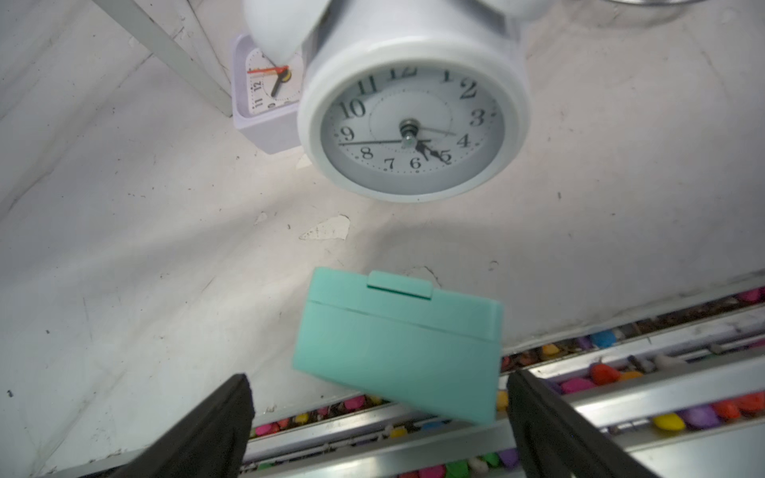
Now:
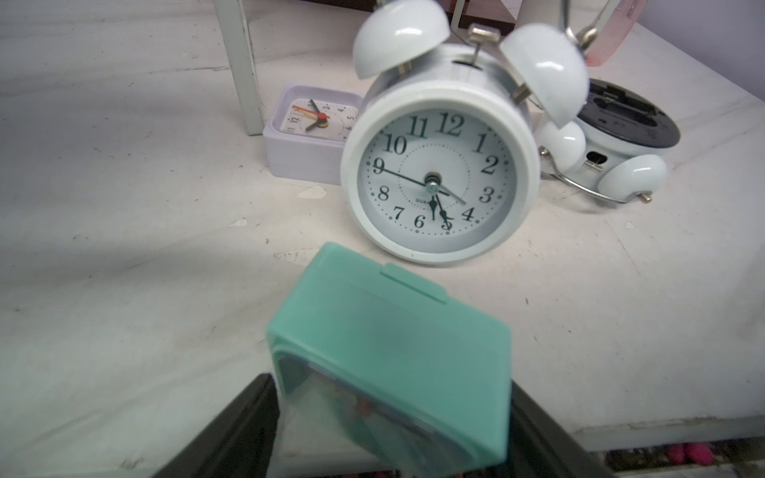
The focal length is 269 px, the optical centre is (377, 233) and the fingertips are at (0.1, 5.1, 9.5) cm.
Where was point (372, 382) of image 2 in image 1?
[380, 391]
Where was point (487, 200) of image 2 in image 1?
[480, 122]
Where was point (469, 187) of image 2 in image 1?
[453, 117]
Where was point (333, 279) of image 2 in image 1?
[330, 305]
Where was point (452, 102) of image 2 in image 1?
[390, 63]
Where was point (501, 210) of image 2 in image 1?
[499, 127]
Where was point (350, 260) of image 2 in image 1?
[337, 281]
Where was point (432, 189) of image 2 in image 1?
[410, 141]
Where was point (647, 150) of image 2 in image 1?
out of view
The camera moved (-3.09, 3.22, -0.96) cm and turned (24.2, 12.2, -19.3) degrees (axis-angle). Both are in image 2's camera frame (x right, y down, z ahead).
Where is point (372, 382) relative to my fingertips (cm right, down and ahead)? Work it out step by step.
Same point in image 1: (380, 391)
Lens distortion: small
Without the rotation = (380, 391) rotated by (-24.2, -12.2, 19.3) degrees = (199, 601)
Disparity in y = 601 - 382 = 219 px
Pixels from centre = 601 - 233 = 368 px
Depth = (focal length × move down - pixels from centre × move ahead) / disparity = (269 × 3.22 - 368 × (-0.96)) / 219 = (866.18 - (-353.28)) / 219 = 1219.46 / 219 = 5.6 cm
Right of the camera ≈ -0.1 cm
Down from the camera ≈ 2.9 cm
From the fingertips = (right, down, depth) - fingertips = (-0.1, 2.9, 5.6) - (0.1, 5.1, 9.5) = (-0.2, -2.2, -3.9) cm
Between the fingers? no
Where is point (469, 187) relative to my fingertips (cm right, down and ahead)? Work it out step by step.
Same point in image 1: (453, 117)
Lens distortion: small
Without the rotation = (453, 117) rotated by (-24.2, -12.2, 19.3) degrees = (403, 256)
Disparity in y = 256 - 187 = 69 px
Pixels from centre = 256 - 233 = 23 px
Depth = (focal length × move down - pixels from centre × move ahead) / disparity = (269 × 3.22 - 23 × (-0.96)) / 69 = (866.18 - (-22.08)) / 69 = 888.26 / 69 = 12.9 cm
Right of the camera = (x - centre x) × depth / focal length = (469 - 377) × 12.9 / 269 = 4.4 cm
Down from the camera = (y - centre y) × depth / focal length = (187 - 233) × 12.9 / 269 = -2.2 cm
From the fingertips = (right, down, depth) - fingertips = (4.4, -2.2, 12.9) - (0.1, 5.1, 9.5) = (4.3, -7.3, 3.4) cm
Between the fingers? no
